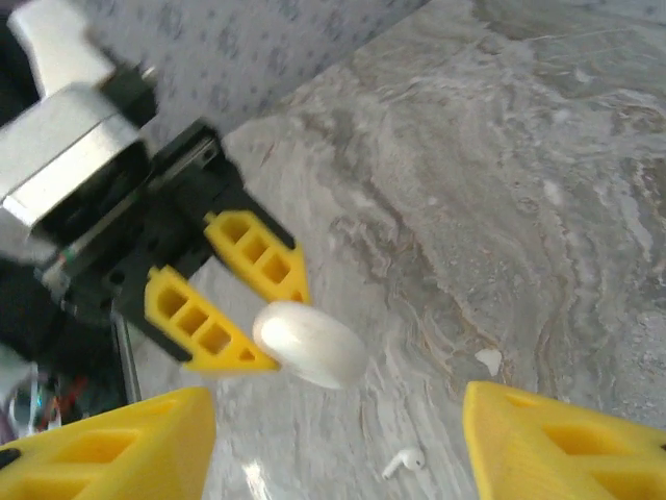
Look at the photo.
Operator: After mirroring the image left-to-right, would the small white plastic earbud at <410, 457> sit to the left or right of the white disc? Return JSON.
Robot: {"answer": "left"}
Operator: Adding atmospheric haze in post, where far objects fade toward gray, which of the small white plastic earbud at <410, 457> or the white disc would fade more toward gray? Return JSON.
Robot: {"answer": "the small white plastic earbud"}
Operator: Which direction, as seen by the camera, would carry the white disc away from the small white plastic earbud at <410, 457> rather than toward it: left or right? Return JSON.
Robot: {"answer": "left"}
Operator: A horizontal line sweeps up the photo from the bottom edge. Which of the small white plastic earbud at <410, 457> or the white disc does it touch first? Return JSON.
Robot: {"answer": "the small white plastic earbud"}
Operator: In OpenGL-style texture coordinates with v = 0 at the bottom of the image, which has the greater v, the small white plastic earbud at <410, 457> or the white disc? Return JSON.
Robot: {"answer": "the white disc"}
